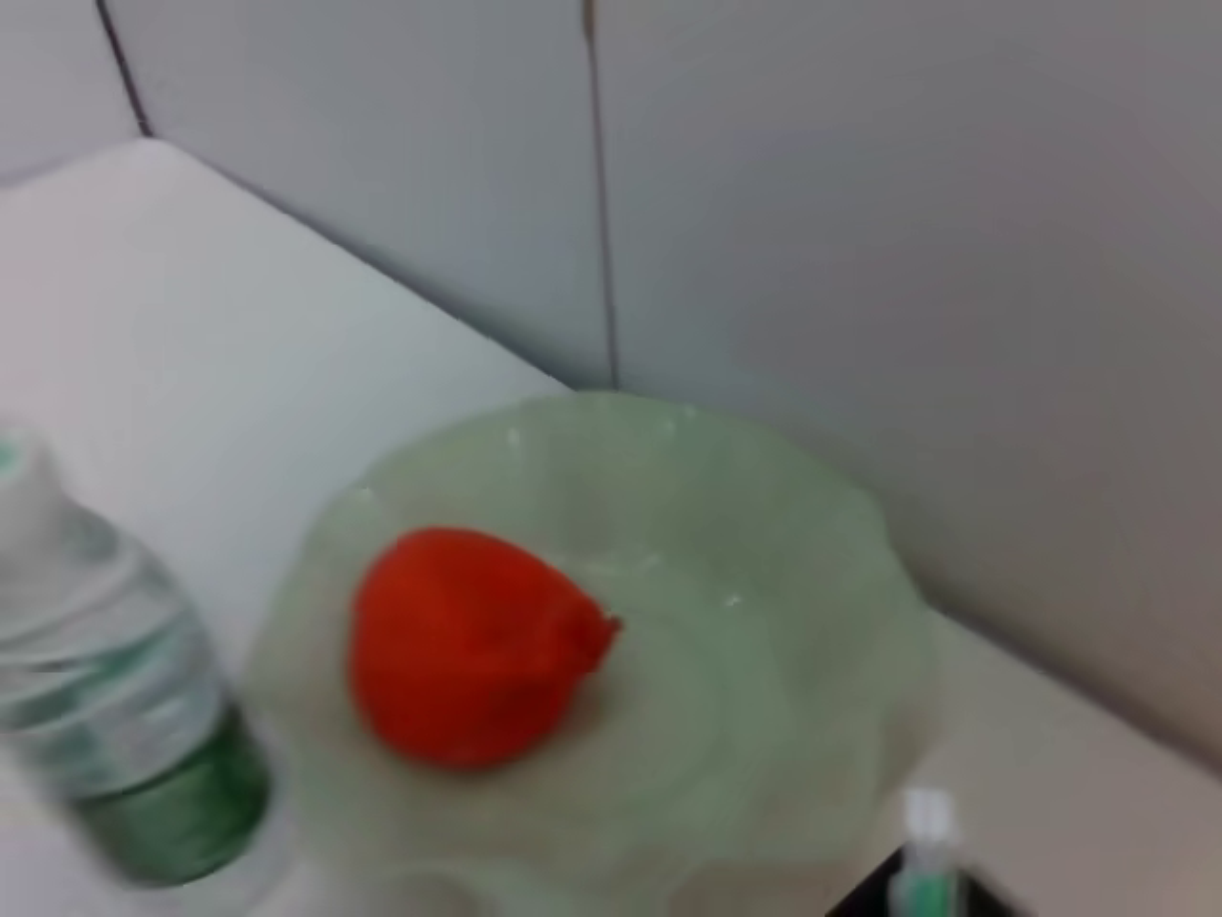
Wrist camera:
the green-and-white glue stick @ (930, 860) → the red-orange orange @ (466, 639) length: 16 cm.
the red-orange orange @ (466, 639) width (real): 8 cm.
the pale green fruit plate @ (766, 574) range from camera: 43 cm.
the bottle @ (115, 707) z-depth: 29 cm.
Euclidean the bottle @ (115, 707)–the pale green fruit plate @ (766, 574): 23 cm.
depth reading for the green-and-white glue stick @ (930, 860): 26 cm.
